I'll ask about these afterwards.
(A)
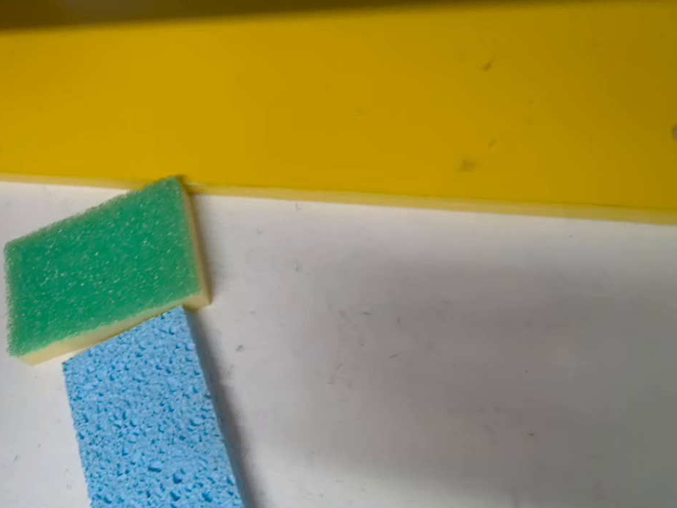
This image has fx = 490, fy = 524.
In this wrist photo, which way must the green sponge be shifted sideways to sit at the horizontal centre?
right
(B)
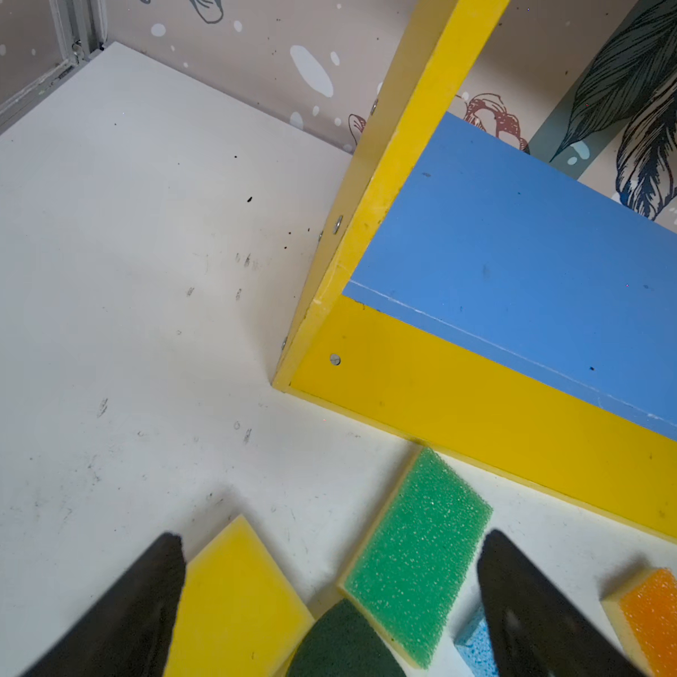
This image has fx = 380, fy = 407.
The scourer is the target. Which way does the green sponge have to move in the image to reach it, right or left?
left
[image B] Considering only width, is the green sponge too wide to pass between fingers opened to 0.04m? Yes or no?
yes
